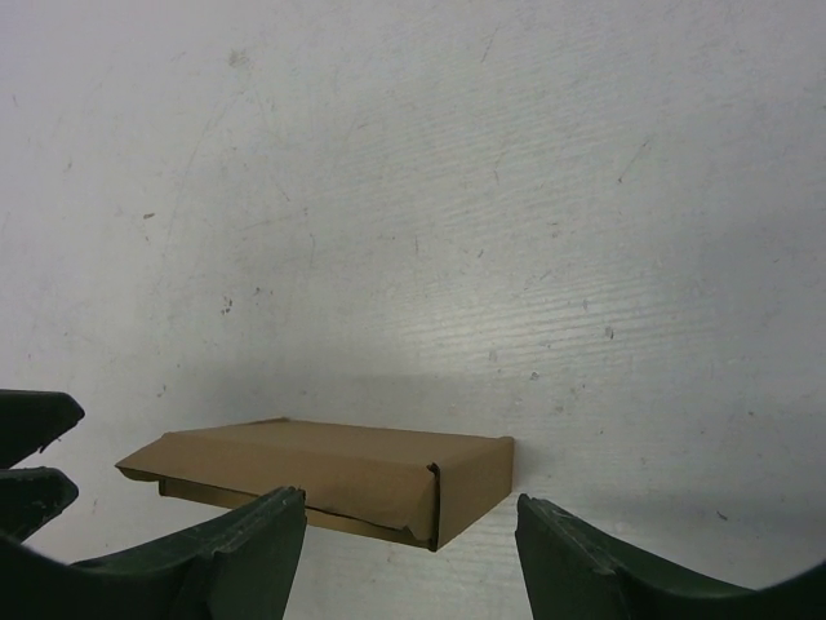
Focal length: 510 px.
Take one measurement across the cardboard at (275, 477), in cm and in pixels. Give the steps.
Physical size ≈ 15.6 cm
Endpoints: (118, 464), (505, 496)
Size in pixels = sqrt((505 - 118)^2 + (496 - 464)^2) = 388 px
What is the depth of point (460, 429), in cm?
23.7
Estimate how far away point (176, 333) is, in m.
0.332
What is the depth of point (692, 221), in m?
0.202
